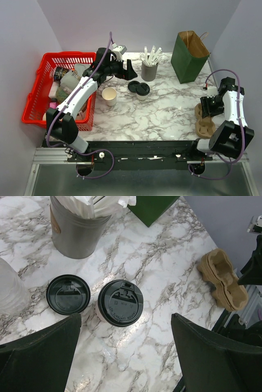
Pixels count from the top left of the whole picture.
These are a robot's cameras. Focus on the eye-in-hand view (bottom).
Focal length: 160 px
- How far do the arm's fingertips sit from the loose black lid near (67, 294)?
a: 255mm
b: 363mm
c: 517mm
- a
